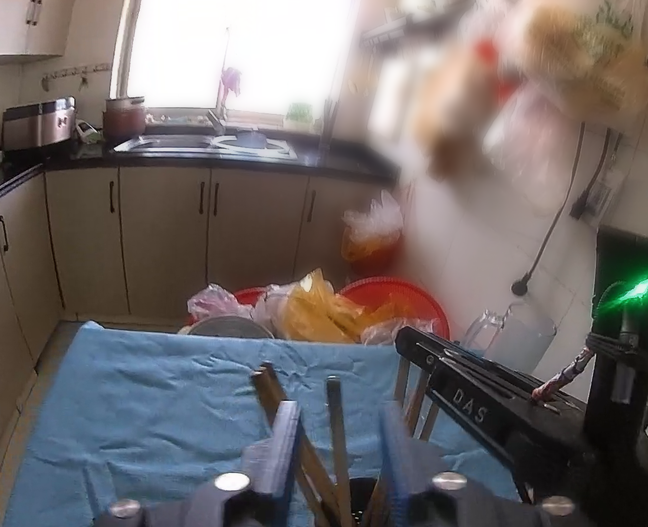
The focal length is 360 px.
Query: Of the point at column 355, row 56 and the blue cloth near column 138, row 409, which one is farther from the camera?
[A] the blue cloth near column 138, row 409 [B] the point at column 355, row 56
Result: [B]
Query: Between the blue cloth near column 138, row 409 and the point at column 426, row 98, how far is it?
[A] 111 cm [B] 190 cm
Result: [A]
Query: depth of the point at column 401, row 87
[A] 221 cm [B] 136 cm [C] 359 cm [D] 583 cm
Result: [B]
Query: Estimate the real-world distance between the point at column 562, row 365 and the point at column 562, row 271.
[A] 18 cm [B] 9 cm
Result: [A]
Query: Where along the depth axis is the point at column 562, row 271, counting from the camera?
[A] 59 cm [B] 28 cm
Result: [A]
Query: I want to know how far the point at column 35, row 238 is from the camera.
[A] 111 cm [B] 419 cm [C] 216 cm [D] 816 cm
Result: [A]
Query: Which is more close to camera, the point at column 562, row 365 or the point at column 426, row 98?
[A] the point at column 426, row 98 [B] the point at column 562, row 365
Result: [B]
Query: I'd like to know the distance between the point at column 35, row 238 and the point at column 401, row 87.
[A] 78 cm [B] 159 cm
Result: [B]
